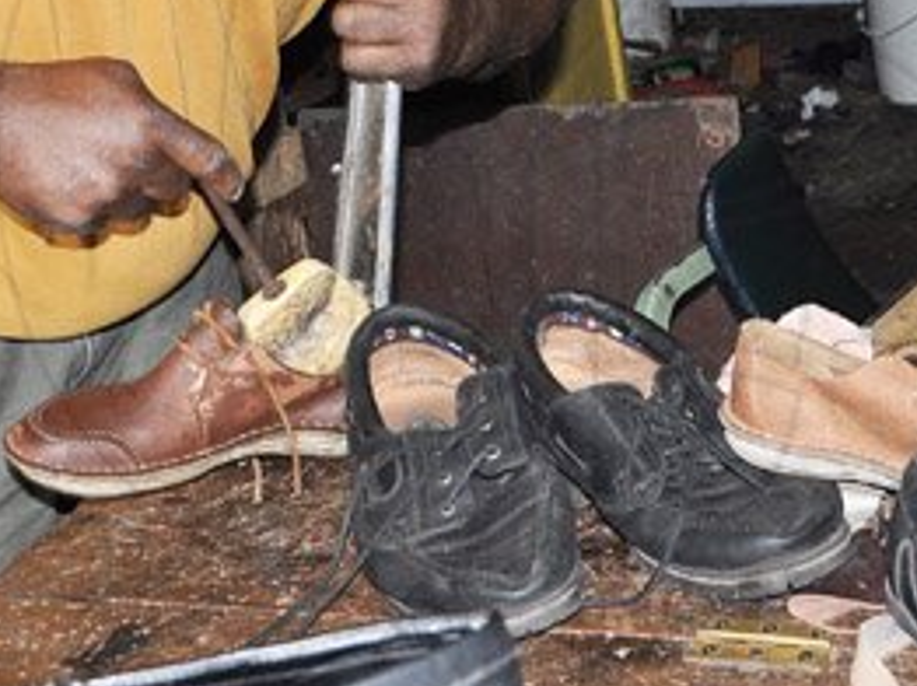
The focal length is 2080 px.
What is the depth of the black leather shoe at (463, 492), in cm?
214.6
